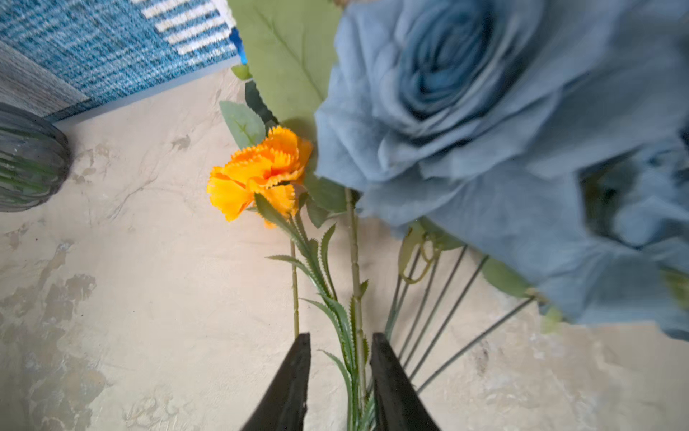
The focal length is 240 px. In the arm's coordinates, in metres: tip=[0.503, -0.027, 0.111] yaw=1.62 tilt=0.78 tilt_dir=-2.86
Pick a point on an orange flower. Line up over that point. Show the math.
Orange flower: at (262, 168)
Spot straight below the gripper: (364, 321)
Error right in the picture ≈ -0.044 m
Error up in the picture ≈ 0.080 m
Picture right, in the arm's axes = (cos(yaw), sin(yaw)) = (cos(1.62), sin(1.62)) = (-0.049, 0.999)
Picture up, in the arm's axes = (-sin(yaw), cos(yaw)) = (-0.999, -0.049)
Move = error right × picture right + error up × picture up = -0.044 × (-0.049, 0.999) + 0.080 × (-0.999, -0.049) = (-0.078, -0.048) m
Goal = tip + move = (0.503, -0.027) + (-0.078, -0.048) = (0.425, -0.075) m
Distance to move = √((-0.078)² + (-0.048)²) = 0.092 m
Lined up before moving (within 0.02 m)? 0.092 ≥ 0.02, so no
